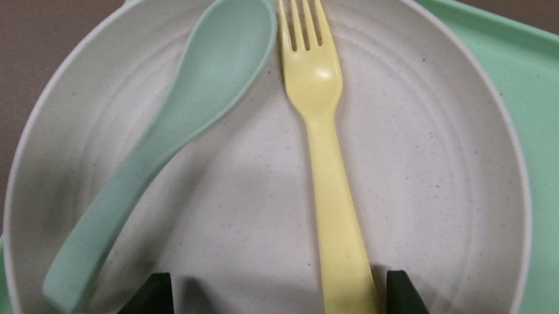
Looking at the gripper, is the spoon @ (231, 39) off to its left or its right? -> left
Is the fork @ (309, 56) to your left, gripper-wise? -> No
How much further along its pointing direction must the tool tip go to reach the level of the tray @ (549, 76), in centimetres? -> 1.4
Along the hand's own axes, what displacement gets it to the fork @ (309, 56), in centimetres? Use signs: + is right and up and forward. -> 1.3, 9.9, 0.7
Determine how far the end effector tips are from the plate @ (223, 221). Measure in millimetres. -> 37
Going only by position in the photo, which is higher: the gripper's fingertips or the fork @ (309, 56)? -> The fork @ (309, 56)
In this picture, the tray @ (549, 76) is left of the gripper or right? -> right
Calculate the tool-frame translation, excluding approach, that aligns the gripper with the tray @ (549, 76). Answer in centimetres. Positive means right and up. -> 12.5, 9.1
